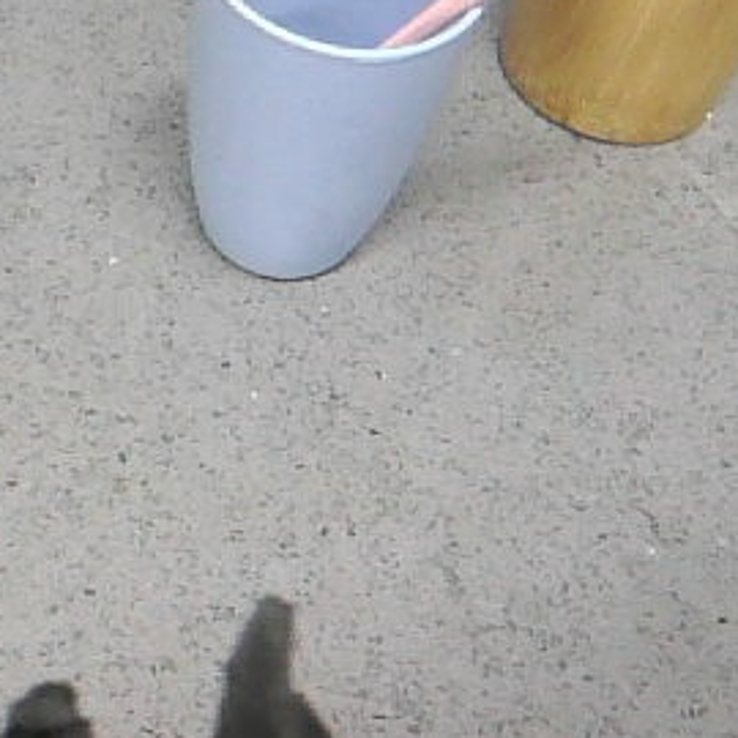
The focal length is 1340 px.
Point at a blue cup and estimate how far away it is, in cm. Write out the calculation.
Location: (307, 113)
Opposite edges: (189, 70), (449, 84)
Size in the image = sqrt((449 - 189)^2 + (84 - 70)^2) = 260 px
Real size ≈ 7.0 cm
Distance from the camera = focal length * real size / size in the image = 1340 * 7.0 / 260 = 36.1 cm
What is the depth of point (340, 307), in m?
0.43
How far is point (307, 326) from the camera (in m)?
0.42
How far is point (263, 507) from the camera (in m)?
0.39
